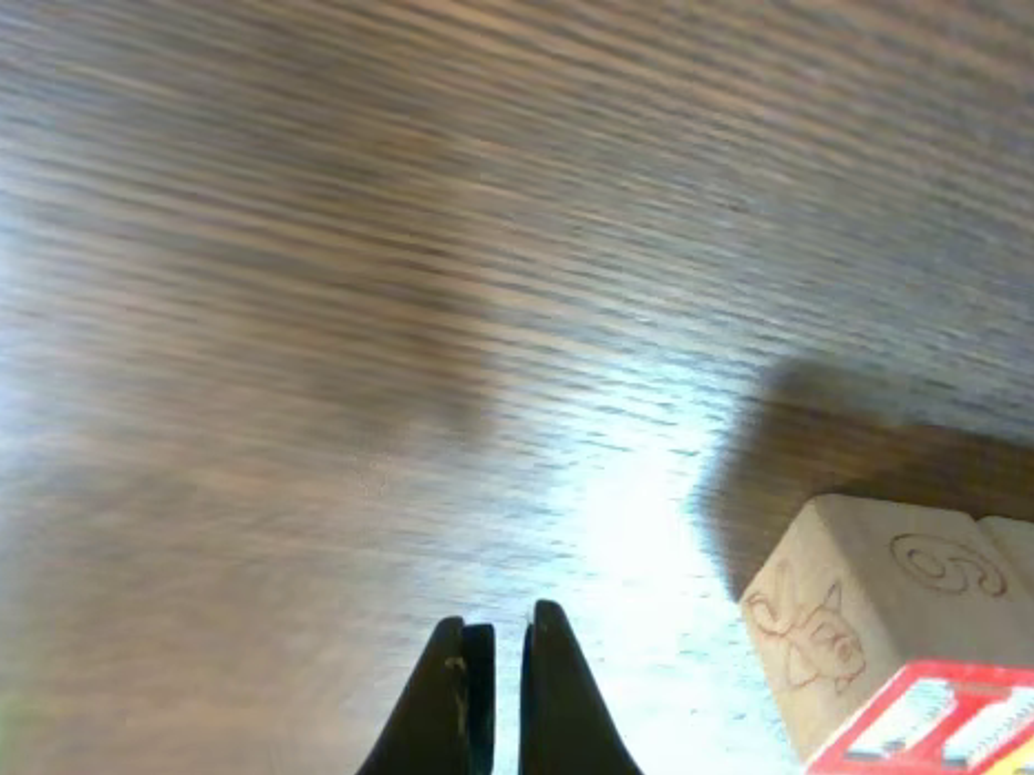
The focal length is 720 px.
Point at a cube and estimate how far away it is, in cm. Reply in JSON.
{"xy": [919, 663], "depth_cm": 8.7}
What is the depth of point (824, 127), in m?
0.080
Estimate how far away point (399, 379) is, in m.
0.097
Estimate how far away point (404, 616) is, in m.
0.127
